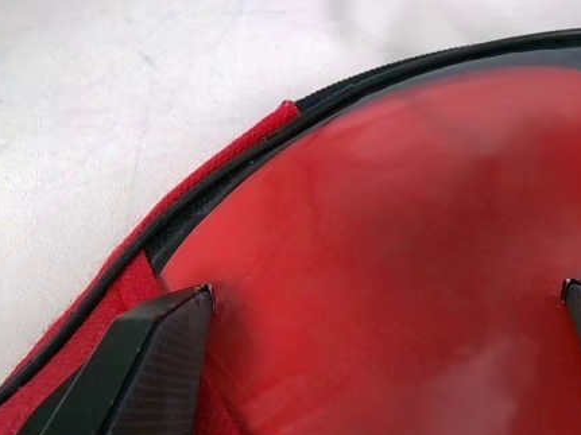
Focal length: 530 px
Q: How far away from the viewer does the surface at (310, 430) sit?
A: 9.1 centimetres
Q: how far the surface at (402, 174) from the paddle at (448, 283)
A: 2.7 centimetres
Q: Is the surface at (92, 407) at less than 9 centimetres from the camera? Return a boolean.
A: True
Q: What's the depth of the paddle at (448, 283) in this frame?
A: 10.3 centimetres
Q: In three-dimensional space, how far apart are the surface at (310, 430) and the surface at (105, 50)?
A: 12.7 centimetres
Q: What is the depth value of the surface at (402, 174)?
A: 11.6 centimetres
